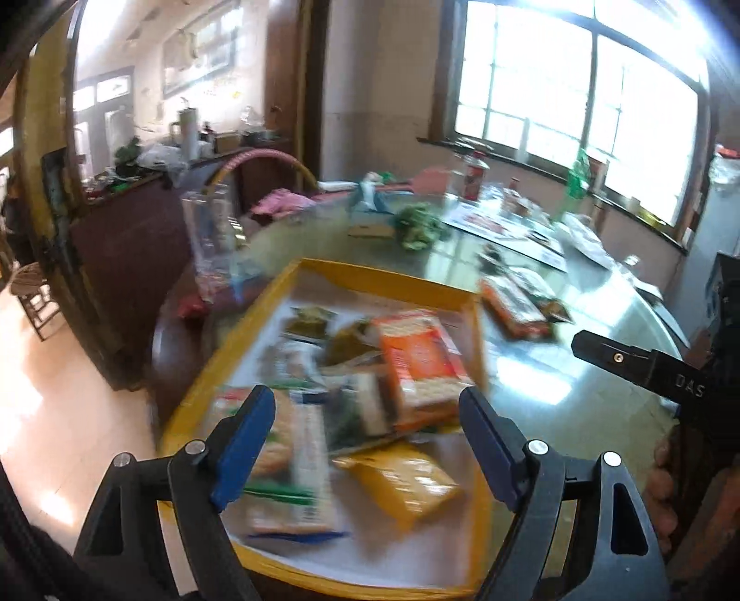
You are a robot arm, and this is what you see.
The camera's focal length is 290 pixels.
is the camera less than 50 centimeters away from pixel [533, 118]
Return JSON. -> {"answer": false}
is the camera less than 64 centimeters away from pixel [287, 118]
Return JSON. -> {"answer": false}
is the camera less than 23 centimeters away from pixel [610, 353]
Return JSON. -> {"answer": true}
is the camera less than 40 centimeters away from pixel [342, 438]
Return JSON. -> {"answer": true}
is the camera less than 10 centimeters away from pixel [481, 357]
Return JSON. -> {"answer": false}
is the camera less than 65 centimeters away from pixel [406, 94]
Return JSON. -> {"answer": false}
